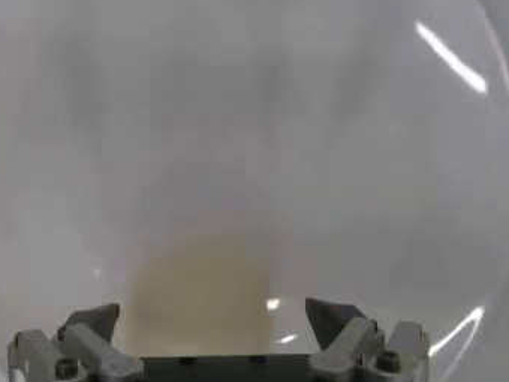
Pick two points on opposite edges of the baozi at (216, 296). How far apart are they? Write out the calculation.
Physical size ≈ 7.7 cm
Edges: (129, 296), (267, 296)
Size in the image = 267 − 129 = 138 px
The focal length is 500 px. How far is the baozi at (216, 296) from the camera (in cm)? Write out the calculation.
Distance from the camera = focal length × physical size / size in the image = 500 × 7.7 / 138 = 27.9 cm
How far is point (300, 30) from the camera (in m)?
0.277
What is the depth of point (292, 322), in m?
0.281
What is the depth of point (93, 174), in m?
0.271
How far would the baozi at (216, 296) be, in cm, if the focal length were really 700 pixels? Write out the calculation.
Distance from the camera = focal length × physical size / size in the image = 700 × 7.7 / 138 = 39.1 cm
